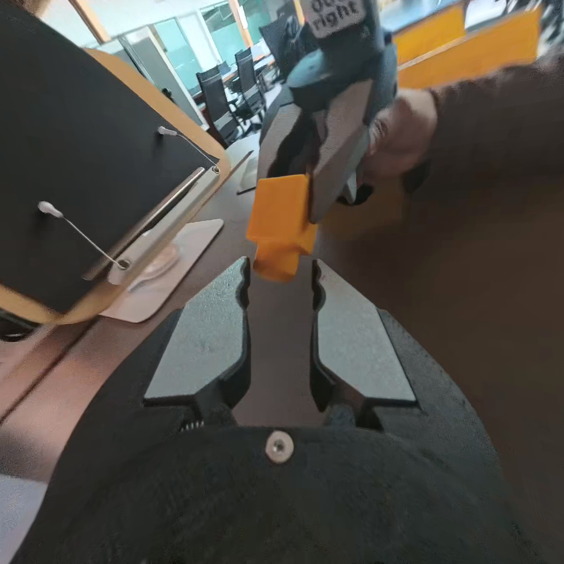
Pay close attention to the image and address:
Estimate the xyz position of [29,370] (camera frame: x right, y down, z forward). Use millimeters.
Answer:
(-379, 133, 356)

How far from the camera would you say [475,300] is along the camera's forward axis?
17.5cm

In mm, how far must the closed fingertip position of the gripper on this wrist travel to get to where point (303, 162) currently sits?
97

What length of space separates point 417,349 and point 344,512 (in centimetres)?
5.2

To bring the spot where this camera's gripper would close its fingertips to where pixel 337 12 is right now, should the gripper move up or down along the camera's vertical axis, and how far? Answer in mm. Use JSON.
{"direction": "up", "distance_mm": 176}

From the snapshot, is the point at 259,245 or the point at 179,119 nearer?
the point at 259,245

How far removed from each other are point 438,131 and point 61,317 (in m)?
0.388

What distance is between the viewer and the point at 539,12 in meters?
0.229

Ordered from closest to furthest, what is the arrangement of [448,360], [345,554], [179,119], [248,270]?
[345,554] < [248,270] < [448,360] < [179,119]

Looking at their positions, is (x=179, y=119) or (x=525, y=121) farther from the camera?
(x=179, y=119)

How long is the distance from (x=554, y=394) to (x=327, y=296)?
0.142 metres

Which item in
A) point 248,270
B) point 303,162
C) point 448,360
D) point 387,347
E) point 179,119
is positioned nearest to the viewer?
point 387,347

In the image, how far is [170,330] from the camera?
0.275 feet

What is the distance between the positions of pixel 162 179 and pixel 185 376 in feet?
1.041

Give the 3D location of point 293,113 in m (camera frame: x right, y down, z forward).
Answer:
(0.008, -0.125, 0.176)

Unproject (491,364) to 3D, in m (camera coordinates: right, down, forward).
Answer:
(0.130, 0.051, 0.147)

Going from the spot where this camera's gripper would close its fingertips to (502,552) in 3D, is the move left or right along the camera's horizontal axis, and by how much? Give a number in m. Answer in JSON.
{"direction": "right", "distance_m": 0.036}

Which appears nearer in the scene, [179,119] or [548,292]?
[548,292]

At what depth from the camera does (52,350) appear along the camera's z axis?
0.370 metres

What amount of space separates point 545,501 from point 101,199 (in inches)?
15.87

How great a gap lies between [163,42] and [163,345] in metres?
7.472

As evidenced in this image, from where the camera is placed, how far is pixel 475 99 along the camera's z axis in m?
0.211

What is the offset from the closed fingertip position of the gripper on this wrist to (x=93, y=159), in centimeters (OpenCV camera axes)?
(-21.6, -12.7, 12.0)

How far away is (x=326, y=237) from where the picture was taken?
292mm

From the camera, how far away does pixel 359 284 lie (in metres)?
0.226

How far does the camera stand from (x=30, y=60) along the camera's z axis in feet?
0.903

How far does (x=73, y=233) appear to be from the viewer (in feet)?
0.780
